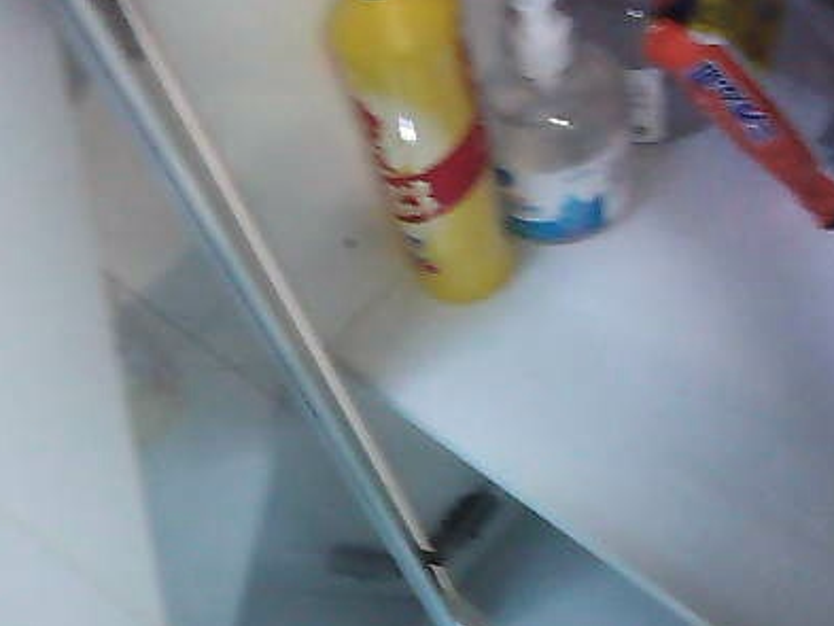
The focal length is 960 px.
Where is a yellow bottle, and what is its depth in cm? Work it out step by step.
Pixel: (397, 43)
Opposite edges: (365, 132), (477, 108)
Apparent size = √((477 - 365)² + (132 - 108)²) = 115 px
True size ≈ 5.4 cm
Depth = focal length × true size / apparent size = 960 × 5.4 / 115 = 45.1 cm
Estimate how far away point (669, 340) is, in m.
0.53
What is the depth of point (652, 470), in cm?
49.4
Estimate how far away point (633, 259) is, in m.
0.56
